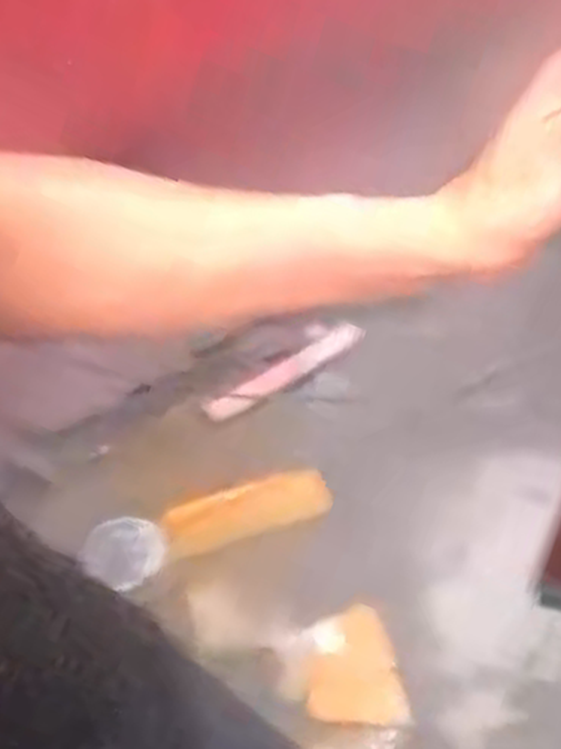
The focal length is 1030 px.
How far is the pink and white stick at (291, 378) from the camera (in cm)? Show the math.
Endpoints: (207, 419), (361, 328)
True size ≈ 27.7 cm
Size in the image = √((361 - 207)² + (419 - 328)²) = 179 px
Distance from the camera = focal length · true size / size in the image = 1030 · 27.7 / 179 = 159.4 cm
